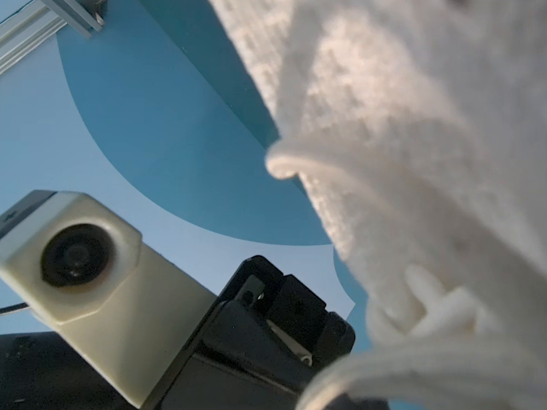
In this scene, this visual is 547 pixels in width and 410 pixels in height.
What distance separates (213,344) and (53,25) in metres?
0.644

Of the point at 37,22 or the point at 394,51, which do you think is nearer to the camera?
the point at 394,51

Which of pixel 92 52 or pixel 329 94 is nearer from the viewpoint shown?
pixel 329 94

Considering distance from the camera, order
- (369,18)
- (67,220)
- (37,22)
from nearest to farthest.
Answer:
1. (369,18)
2. (67,220)
3. (37,22)

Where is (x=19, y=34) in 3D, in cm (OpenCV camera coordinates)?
(-35.1, -23.2, 62.5)

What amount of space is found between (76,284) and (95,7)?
59.8 cm

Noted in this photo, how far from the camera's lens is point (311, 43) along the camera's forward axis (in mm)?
53

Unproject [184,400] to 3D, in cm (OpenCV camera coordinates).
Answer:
(-2.7, 6.0, 13.3)

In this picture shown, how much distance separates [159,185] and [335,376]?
2.072ft

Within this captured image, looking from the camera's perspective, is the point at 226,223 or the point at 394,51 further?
the point at 226,223

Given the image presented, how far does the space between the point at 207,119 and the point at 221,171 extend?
8.4 centimetres

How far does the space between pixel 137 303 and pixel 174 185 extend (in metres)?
0.542

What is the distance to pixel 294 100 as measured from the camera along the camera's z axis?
63 mm

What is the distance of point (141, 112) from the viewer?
661 millimetres

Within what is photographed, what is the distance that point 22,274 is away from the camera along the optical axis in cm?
13.2

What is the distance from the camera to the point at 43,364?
0.201 m

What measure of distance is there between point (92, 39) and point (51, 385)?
1.875ft

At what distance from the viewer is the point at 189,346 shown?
15.0cm

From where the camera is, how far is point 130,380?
0.153 meters

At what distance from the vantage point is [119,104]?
0.659 metres

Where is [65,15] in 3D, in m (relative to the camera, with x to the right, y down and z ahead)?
(-0.261, -0.234, 0.555)

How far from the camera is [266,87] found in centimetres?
6.5

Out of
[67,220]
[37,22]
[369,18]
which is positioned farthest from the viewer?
[37,22]
